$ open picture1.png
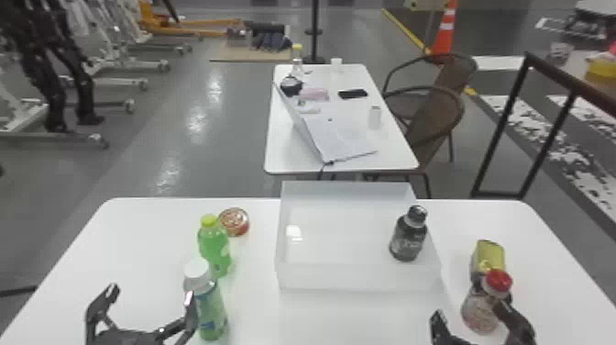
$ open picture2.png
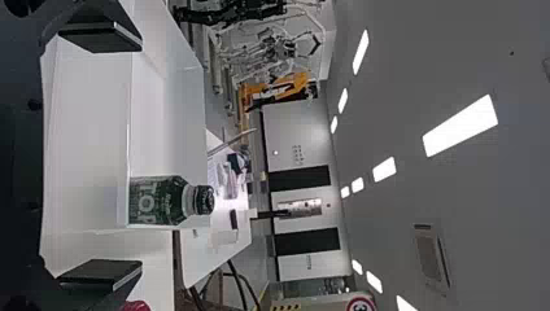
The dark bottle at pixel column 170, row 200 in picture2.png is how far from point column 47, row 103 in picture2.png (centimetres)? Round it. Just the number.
16
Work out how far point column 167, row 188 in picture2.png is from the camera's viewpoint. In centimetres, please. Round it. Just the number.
30
